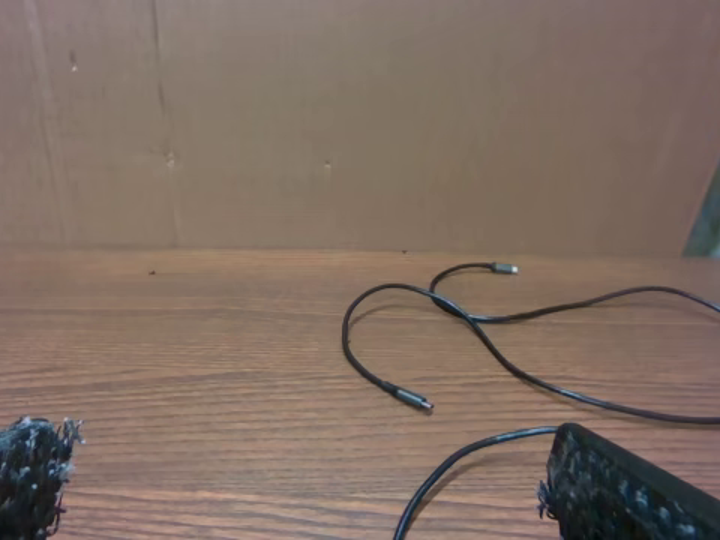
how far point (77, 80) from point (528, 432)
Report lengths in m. 0.581
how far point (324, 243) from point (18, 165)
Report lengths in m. 0.393
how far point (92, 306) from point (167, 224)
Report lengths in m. 0.166
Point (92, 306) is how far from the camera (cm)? 47.5
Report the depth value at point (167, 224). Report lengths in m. 0.607
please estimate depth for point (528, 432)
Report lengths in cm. 35.3
